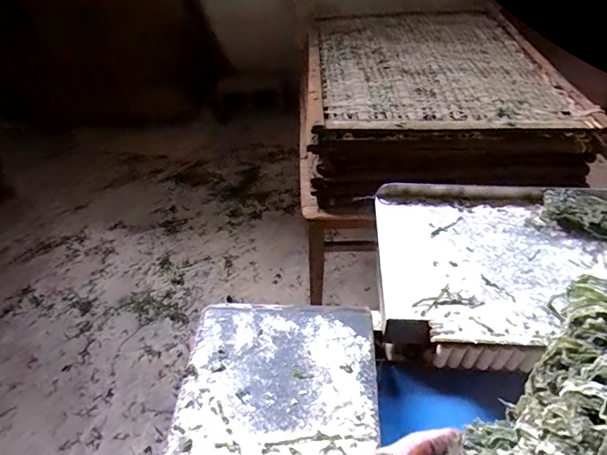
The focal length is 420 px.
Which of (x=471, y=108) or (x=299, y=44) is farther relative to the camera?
(x=299, y=44)

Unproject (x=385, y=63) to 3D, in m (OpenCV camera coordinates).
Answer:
(0.279, -0.555, 1.418)

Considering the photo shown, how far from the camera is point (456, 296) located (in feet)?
1.658

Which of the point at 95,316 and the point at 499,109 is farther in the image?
the point at 95,316

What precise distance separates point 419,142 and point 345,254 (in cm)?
75.0

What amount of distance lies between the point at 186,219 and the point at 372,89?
3.667ft

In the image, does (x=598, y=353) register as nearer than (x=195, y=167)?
Yes

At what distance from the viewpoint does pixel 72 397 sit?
54.77 inches

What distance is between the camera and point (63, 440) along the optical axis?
51.04 inches

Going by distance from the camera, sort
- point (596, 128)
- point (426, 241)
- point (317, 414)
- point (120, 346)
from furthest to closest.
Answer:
point (120, 346)
point (596, 128)
point (426, 241)
point (317, 414)

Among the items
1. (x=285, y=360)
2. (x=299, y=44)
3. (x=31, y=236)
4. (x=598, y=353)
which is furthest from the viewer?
(x=299, y=44)

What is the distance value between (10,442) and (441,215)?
145.2 centimetres

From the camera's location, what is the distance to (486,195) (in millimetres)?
638

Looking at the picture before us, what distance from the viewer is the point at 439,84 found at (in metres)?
1.292

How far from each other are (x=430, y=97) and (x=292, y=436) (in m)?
1.085

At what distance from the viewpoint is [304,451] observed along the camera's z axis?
38.6 cm

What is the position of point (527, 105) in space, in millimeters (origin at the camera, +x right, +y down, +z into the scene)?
(647, -353, 1208)

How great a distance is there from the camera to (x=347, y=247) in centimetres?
132.4

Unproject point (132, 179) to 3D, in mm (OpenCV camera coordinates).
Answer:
(-957, -268, 2375)

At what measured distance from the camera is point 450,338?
0.468m

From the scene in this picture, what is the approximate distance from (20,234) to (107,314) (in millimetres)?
736

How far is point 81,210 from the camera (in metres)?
2.169

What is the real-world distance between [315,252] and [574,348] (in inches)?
44.36
